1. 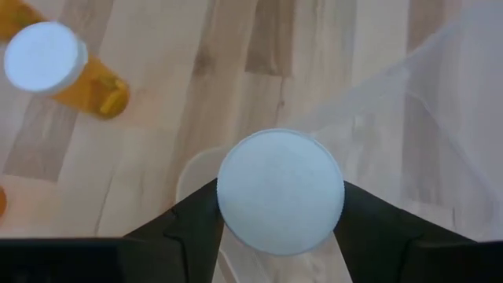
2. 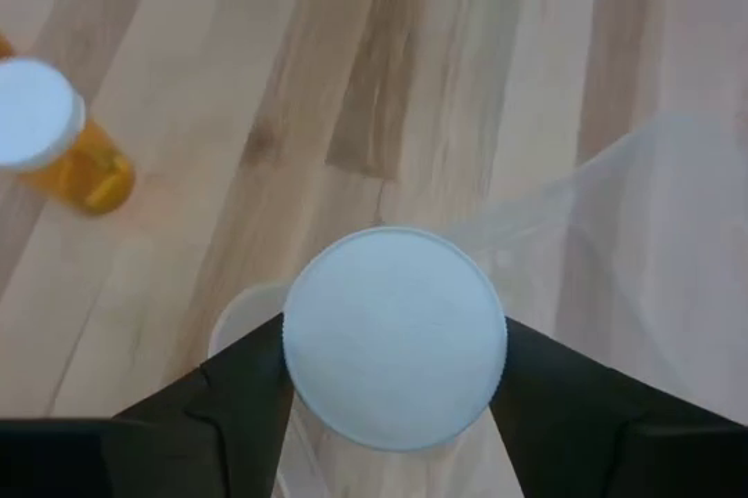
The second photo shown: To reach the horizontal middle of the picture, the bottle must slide right.
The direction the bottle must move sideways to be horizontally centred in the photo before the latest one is right.
